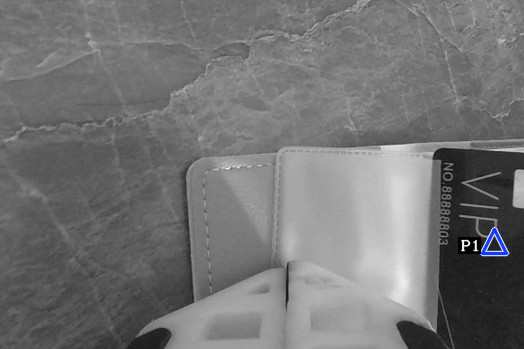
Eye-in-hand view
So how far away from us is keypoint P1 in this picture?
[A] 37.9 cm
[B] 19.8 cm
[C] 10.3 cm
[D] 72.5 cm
[C]
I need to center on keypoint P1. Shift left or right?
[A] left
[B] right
[B]
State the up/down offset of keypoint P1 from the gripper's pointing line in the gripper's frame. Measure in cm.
0.3 cm up
